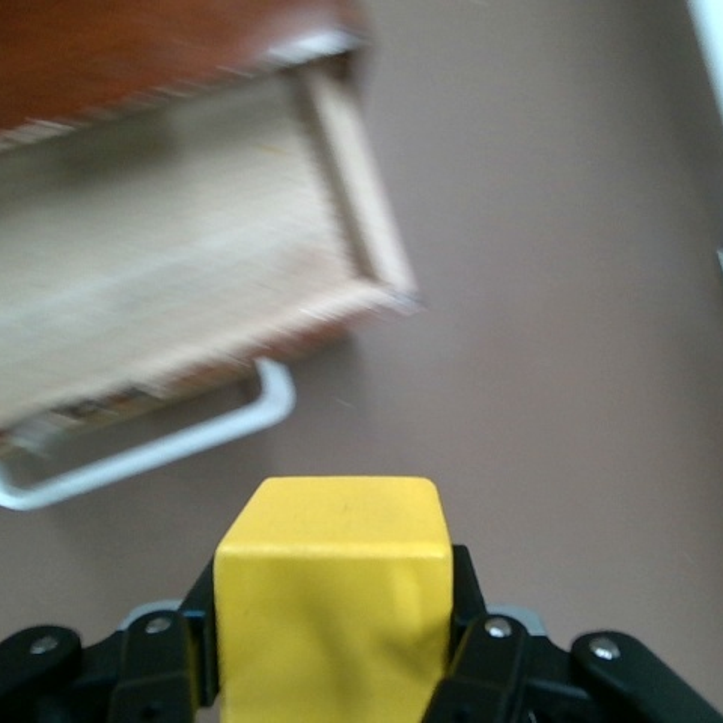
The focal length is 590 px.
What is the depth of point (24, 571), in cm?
44.6
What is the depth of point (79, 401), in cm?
29.1
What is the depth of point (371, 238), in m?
0.332
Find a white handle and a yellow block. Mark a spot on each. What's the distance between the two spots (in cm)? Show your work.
White handle: at (273, 405), depth ≈ 32.9 cm
Yellow block: at (333, 565), depth ≈ 11.9 cm
Gap in the image plane ≈ 5.6 cm
Depth gap = 32.9 − 11.9 = 21.0 cm
Distance = √(gap in the image plane² + depth gap²) = √(5.6² + 21.0²) = 21.7 cm
